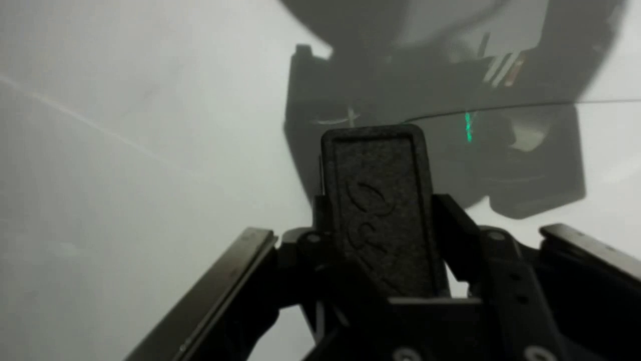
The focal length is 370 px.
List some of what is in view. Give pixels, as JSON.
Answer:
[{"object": "duster", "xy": [375, 165]}]

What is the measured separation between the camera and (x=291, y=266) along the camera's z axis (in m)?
0.119
